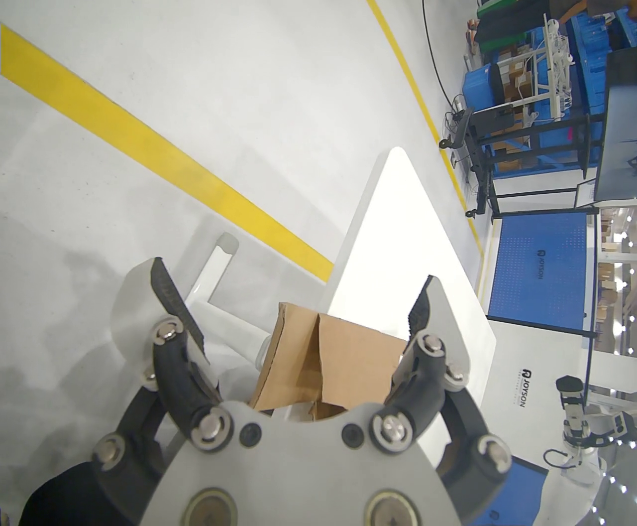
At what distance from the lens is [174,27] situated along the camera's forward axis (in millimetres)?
618

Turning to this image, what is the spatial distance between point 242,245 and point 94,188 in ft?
1.377

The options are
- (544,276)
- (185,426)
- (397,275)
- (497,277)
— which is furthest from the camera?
(497,277)

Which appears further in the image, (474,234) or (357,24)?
(474,234)

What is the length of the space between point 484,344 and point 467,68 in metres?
3.155

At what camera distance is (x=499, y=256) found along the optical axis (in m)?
3.143

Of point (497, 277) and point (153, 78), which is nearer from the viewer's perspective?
point (153, 78)

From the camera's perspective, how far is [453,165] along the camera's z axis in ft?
7.050

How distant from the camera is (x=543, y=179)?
257.2cm

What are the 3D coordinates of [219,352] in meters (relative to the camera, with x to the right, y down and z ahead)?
(-0.278, 0.280, 0.770)

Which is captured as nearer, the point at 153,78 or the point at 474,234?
the point at 153,78

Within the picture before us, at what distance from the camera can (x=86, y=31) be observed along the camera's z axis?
1.617 feet

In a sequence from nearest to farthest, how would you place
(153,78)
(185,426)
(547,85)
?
(185,426) → (153,78) → (547,85)

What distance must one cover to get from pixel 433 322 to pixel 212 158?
804 millimetres

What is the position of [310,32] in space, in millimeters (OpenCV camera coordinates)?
(26, -987, 953)

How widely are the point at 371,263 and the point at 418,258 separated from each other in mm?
123

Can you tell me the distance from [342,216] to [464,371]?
1.125m

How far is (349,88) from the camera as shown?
1141 mm

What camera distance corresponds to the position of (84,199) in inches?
21.00

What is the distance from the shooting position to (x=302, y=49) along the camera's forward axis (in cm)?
93.0

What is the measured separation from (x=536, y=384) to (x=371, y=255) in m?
3.441

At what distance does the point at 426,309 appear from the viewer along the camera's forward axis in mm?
105

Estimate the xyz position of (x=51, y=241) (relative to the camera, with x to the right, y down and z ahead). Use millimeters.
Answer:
(-567, -57, 496)
